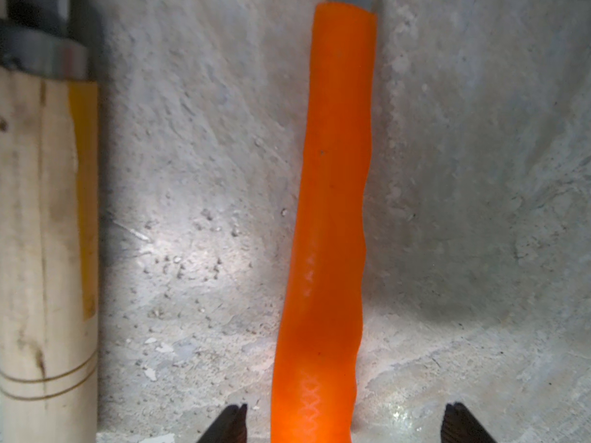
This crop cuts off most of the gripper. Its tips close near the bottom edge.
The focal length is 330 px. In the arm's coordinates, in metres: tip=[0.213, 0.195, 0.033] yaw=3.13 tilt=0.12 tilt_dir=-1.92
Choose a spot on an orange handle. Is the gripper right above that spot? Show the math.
Orange handle: at (321, 320)
Where the gripper would land: (337, 355)
Offset right in the picture ≈ -0.005 m
Offset up in the picture ≈ 0.029 m
Picture right, in the arm's axes = (cos(yaw), sin(yaw)) = (cos(3.13), sin(3.13)) = (-1.000, 0.012)
Picture up, in the arm's axes = (-sin(yaw), cos(yaw)) = (-0.012, -1.000)
Move = offset right × picture right + offset up × picture up = -0.005 × (-1.000, 0.012) + 0.029 × (-0.012, -1.000) = (0.005, -0.029) m
Goal = tip + move = (0.213, 0.195) + (0.005, -0.029) = (0.218, 0.166) m
Length of the move = √(0.005² + (-0.029)²) = 0.029 m
Lined up (within 0.02 m)? 0.029 ≥ 0.02, so no
